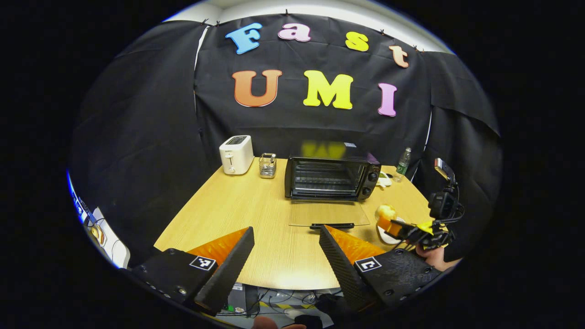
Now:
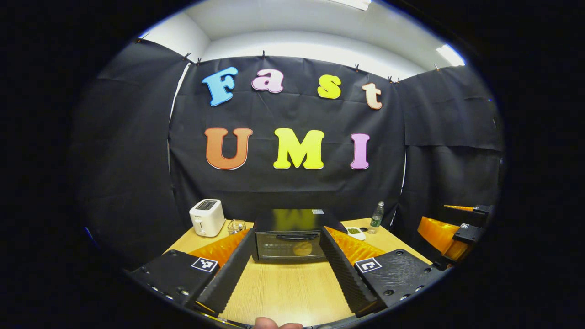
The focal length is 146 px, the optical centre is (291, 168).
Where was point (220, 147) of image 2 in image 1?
[249, 87]
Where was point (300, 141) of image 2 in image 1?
[329, 83]
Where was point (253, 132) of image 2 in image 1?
[282, 73]
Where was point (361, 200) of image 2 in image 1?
[387, 146]
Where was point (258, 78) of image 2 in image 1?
[284, 30]
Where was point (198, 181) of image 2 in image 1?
[226, 120]
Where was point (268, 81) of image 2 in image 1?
[295, 32]
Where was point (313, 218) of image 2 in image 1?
[345, 149]
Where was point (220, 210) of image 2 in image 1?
[250, 146]
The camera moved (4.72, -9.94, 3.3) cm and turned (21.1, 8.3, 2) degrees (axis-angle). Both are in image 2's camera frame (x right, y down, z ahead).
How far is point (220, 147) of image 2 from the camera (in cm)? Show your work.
Same point in image 1: (249, 87)
Lens distortion: too large to triangulate
Depth by eye ≈ 79.4 cm
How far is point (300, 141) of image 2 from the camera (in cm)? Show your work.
Same point in image 1: (329, 83)
Lens distortion: too large to triangulate
Depth by eye ≈ 89.7 cm
